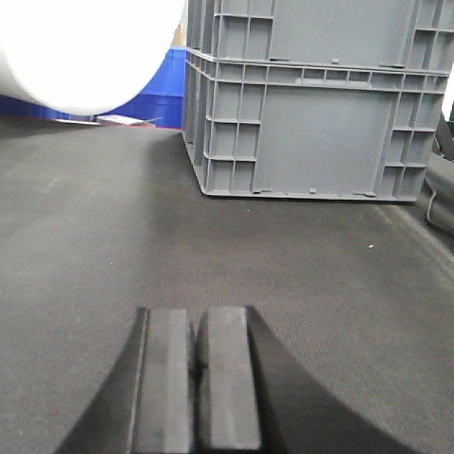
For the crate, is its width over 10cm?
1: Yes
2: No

1

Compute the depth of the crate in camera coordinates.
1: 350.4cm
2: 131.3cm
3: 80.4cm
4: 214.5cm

3

